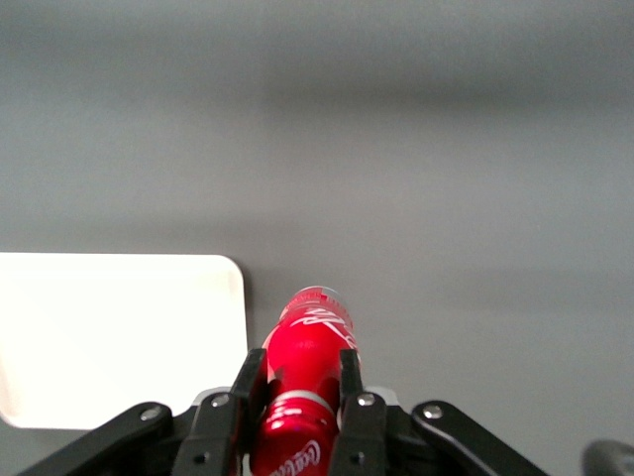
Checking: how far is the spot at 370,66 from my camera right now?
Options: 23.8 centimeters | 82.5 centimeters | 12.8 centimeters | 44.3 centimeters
44.3 centimeters

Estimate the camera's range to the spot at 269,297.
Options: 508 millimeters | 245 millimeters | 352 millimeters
508 millimeters

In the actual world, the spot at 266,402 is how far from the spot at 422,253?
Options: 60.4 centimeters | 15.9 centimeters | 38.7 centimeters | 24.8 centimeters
38.7 centimeters

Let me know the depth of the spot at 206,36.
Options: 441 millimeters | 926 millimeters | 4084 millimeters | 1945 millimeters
441 millimeters

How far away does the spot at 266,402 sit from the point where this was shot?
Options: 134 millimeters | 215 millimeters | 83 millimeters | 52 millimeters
134 millimeters

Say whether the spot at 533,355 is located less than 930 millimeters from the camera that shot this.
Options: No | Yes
Yes

